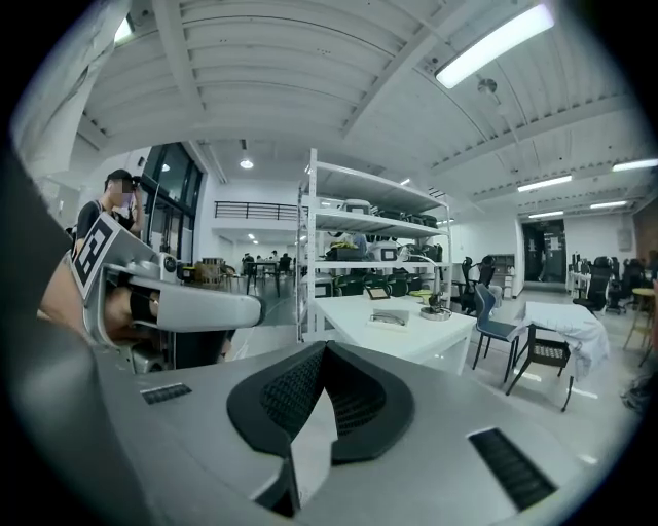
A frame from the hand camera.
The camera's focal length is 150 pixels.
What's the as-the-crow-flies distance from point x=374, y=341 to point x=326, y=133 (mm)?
2415 millimetres or so.
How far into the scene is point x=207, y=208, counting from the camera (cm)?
Point x=207, y=208 sits about 512.1 centimetres away.
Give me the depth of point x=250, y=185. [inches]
Estimated at 236.1 inches.
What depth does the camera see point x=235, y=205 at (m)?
5.900 metres from the camera.
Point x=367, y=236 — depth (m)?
Depth: 2.038 metres.
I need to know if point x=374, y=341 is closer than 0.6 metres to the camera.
Yes
